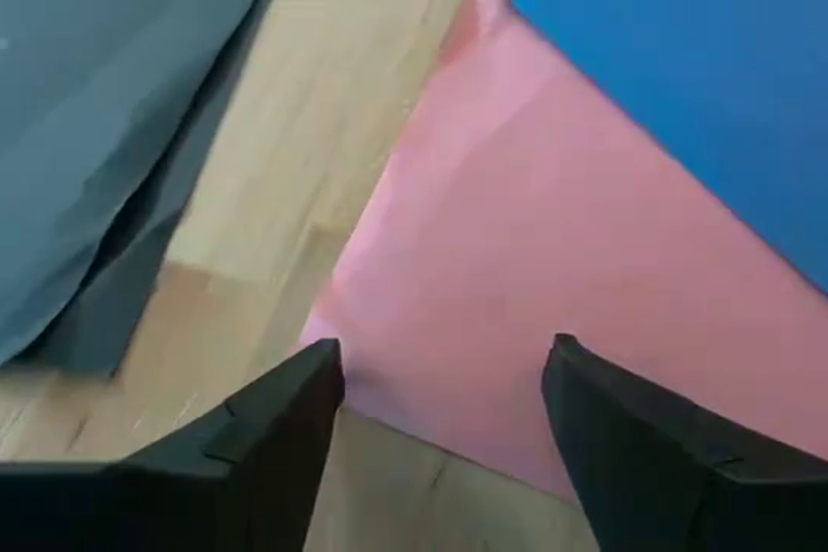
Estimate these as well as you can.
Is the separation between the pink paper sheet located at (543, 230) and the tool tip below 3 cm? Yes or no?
No
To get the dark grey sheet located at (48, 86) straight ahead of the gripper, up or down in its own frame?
Up
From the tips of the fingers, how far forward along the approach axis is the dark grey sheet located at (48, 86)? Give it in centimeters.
6 cm
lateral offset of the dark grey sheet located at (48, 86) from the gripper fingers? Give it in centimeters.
Left 11 cm
